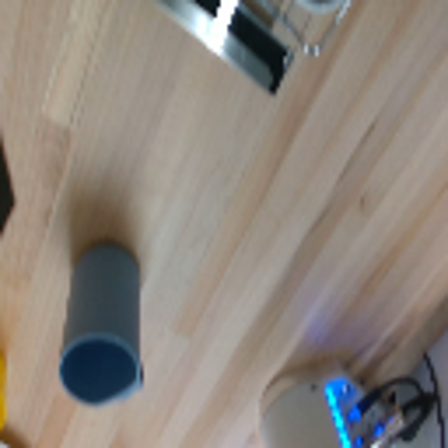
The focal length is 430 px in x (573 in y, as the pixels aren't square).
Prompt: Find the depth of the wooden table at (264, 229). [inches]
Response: 19.7 inches.

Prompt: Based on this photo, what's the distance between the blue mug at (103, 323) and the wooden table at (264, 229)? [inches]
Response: 7.7 inches.

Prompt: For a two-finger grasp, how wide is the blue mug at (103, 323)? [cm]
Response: 6.7 centimetres.

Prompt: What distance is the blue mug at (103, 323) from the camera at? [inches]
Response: 16.5 inches.

